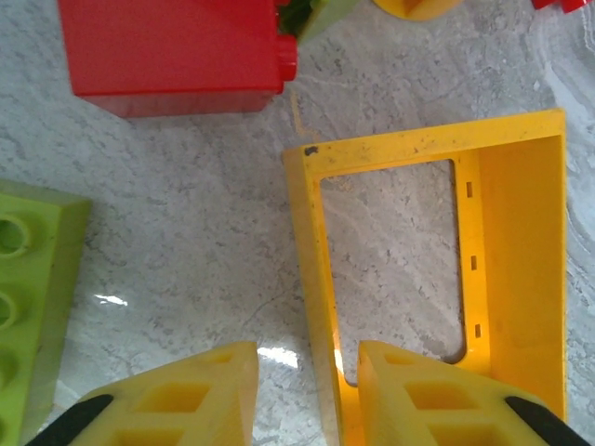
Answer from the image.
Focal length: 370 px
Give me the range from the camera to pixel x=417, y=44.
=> 109 mm
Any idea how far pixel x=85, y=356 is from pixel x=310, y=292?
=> 66 mm
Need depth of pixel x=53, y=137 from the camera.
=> 92 mm
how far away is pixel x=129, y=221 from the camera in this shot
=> 100 mm
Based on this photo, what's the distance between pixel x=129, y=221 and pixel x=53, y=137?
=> 28 mm
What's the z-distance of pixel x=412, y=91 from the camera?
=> 111 mm
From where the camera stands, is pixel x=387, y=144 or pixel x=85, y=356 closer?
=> pixel x=387, y=144
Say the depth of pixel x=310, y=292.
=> 103 mm
